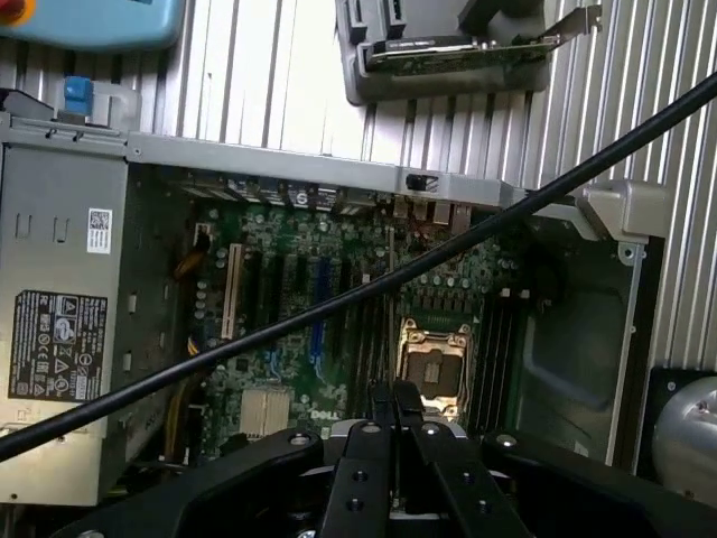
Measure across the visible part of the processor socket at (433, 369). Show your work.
Real size ~ 7.2 cm
Opposite edges: (396, 366), (468, 372)
Size in the image = sqrt((468 - 396)**2 + (372 - 366)**2) = 72 px
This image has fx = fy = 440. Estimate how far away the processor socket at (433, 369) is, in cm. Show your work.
Depth = focal length * real size / size in the image = 440 * 7.2 / 72 = 44.0 cm
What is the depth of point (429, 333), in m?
0.430
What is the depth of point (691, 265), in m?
0.475
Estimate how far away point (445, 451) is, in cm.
10.0
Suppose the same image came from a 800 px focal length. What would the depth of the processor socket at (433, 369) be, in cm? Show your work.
Depth = focal length * real size / size in the image = 800 * 7.2 / 72 = 80.0 cm
